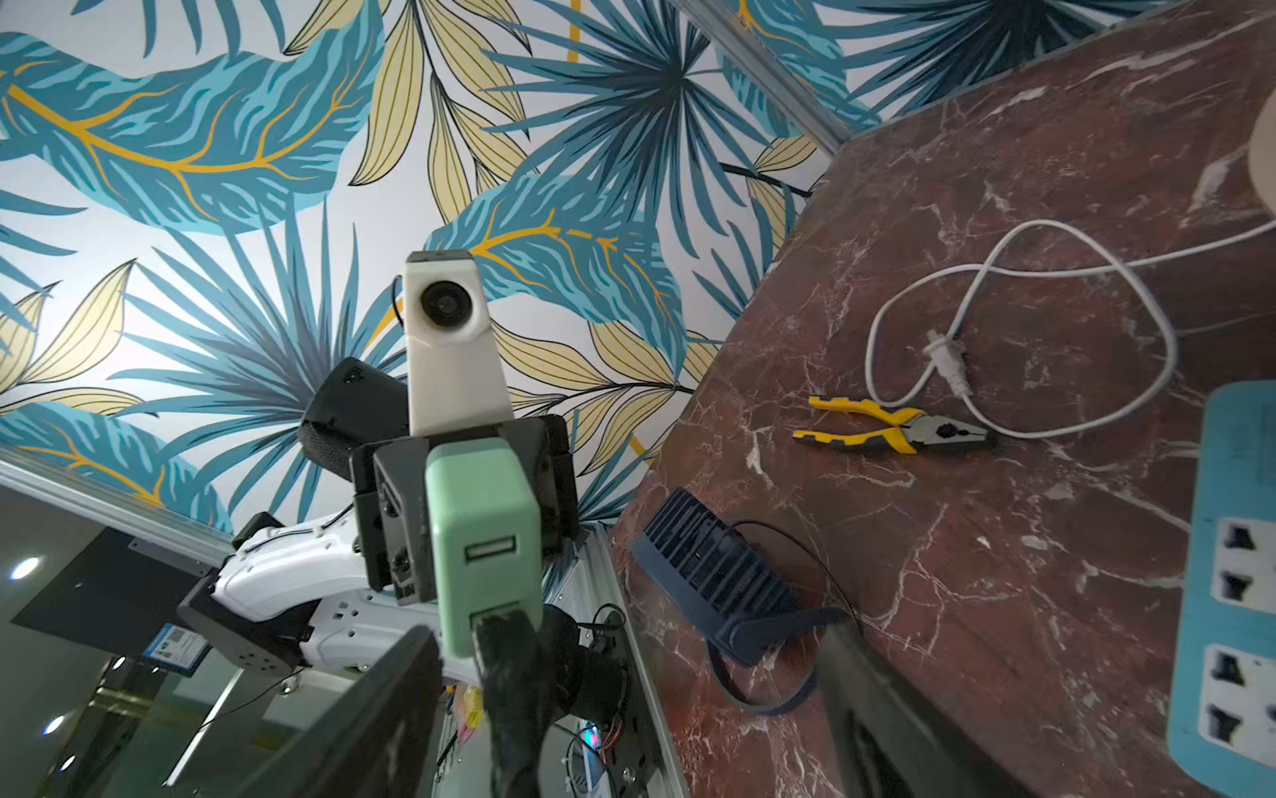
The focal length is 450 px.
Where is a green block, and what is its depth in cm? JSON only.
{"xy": [485, 508], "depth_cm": 10.9}
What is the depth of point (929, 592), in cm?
30.0
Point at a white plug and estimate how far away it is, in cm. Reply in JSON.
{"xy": [946, 350], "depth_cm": 35.3}
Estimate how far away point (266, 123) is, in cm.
57.6
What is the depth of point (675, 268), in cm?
74.5
